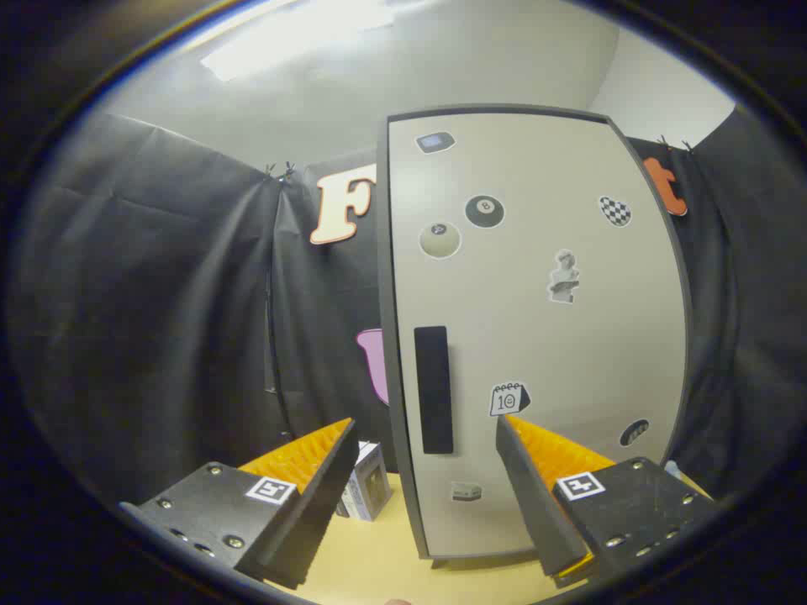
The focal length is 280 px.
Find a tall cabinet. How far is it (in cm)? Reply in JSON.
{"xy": [534, 336], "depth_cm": 26.8}
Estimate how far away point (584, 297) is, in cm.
26.2
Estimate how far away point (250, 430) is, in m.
0.80
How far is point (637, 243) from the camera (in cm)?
25.5
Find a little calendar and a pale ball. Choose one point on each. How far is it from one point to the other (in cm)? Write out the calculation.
Little calendar: at (508, 400), depth ≈ 26.6 cm
Pale ball: at (440, 239), depth ≈ 29.4 cm
Gap across the image ≈ 20.9 cm
Depth gap = 29.4 - 26.6 = 2.8 cm
Total distance = √(gap across the image² + depth gap²) = √(20.9² + 2.8²) = 21.1 cm
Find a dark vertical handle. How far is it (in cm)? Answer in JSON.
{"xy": [433, 390], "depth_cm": 27.1}
